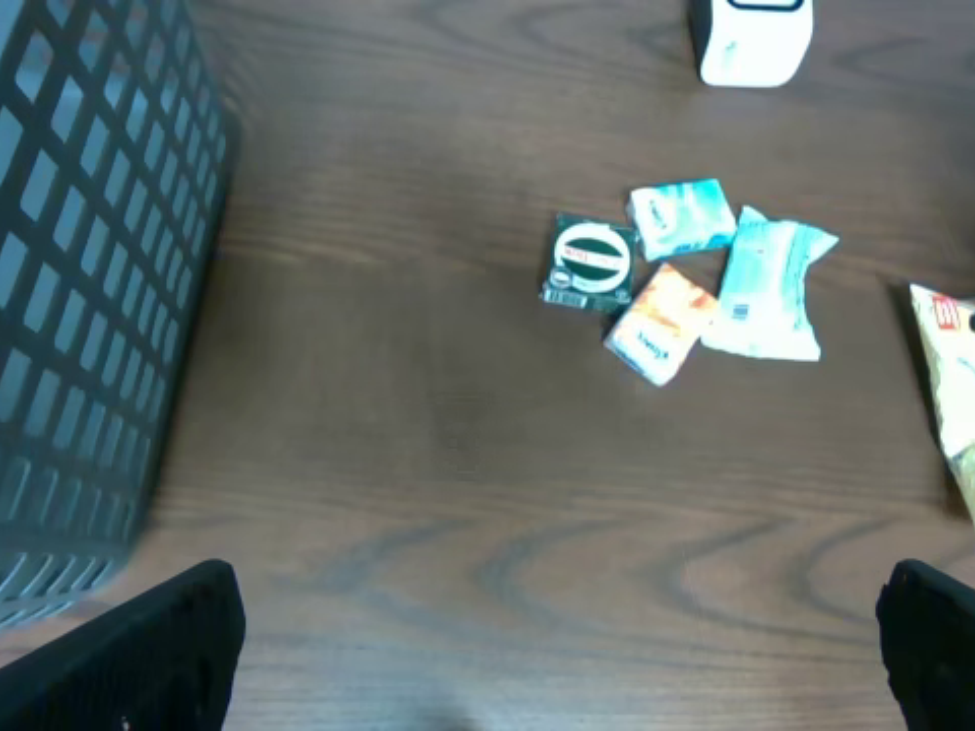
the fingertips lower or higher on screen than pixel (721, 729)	Higher.
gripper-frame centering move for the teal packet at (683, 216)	Right by 0.095m; down by 0.044m.
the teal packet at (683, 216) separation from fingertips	0.437m.
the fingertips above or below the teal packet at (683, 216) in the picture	Below.
